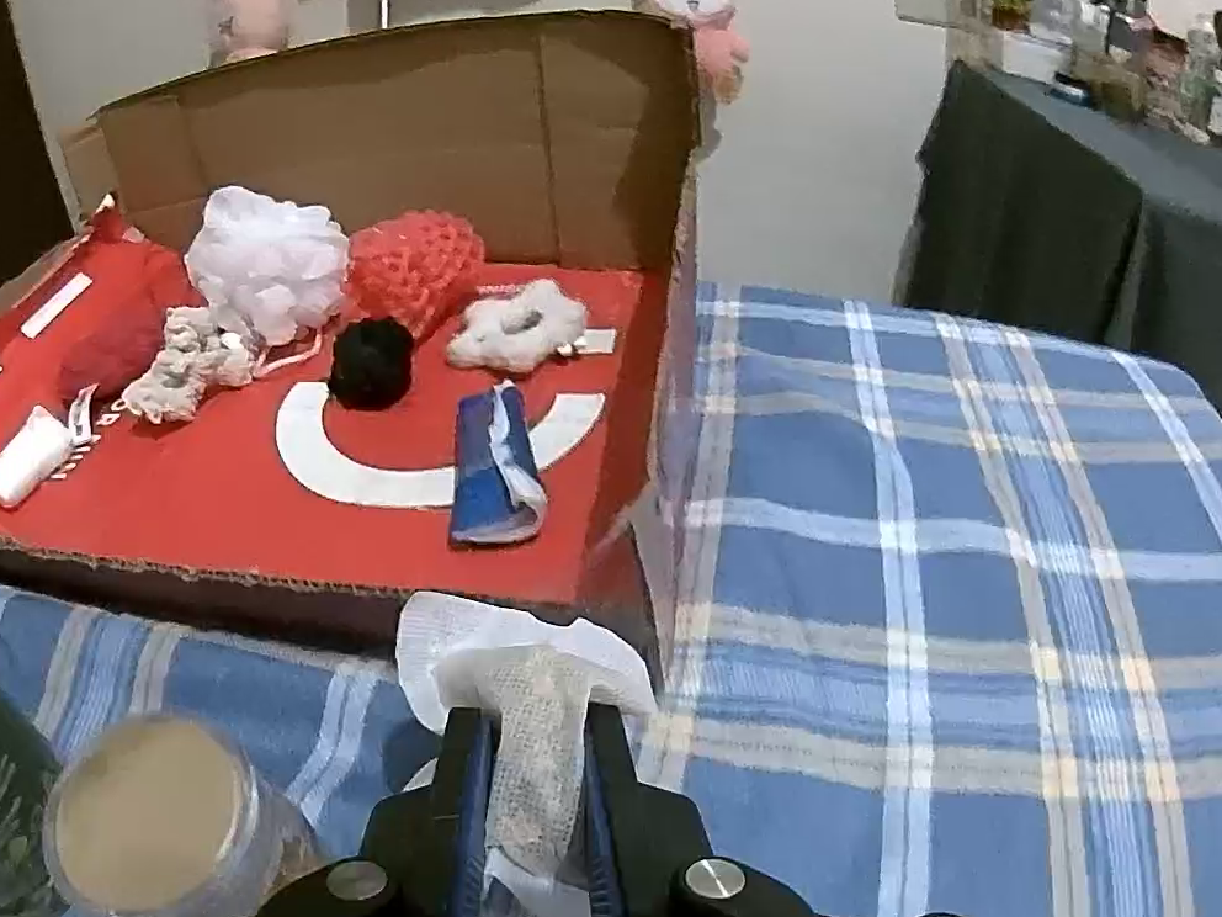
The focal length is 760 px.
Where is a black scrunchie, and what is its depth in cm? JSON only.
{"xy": [372, 354], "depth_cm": 29.2}
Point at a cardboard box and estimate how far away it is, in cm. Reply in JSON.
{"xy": [543, 126], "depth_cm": 33.7}
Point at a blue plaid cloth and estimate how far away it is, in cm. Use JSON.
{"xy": [1009, 655], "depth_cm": 19.2}
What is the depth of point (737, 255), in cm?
125.6
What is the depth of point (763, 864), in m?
0.161
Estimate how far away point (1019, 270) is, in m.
0.717
